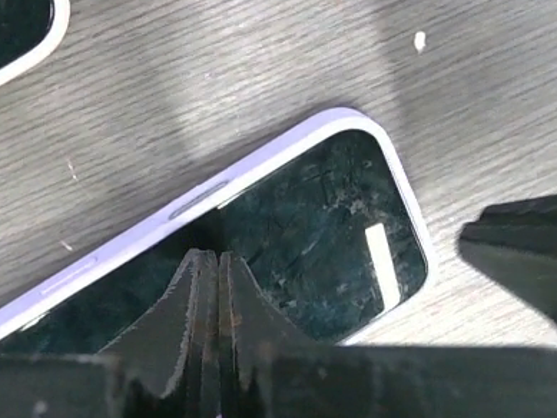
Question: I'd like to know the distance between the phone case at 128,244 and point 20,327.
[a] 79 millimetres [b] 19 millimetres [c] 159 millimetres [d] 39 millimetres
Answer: d

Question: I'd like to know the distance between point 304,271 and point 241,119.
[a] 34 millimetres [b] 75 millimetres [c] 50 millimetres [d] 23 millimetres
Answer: c

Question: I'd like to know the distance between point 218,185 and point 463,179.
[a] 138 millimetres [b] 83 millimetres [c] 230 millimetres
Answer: b

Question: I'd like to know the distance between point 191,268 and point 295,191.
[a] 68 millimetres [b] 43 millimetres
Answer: b

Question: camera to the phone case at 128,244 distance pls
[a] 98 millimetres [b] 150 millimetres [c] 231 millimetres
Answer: b

